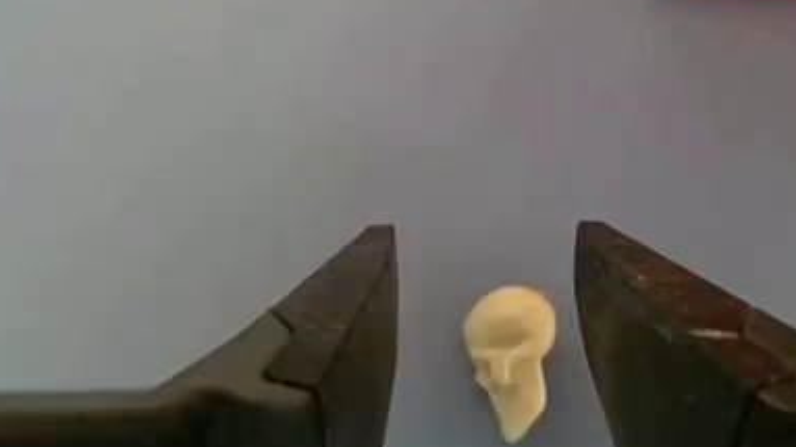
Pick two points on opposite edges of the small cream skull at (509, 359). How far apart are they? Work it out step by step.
Real size ≈ 2.6 cm
Opposite edges: (509, 287), (509, 441)
Size in pixels = 441 − 287 = 154 px
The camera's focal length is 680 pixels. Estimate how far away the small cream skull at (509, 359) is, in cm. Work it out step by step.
Distance = focal length × real size / size in pixels = 680 × 2.6 / 154 = 11.5 cm
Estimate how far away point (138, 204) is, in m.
0.135
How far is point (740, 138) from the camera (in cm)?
14.0
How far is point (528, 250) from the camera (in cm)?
13.1
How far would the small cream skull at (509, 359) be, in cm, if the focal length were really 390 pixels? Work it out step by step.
Distance = focal length × real size / size in pixels = 390 × 2.6 / 154 = 6.6 cm
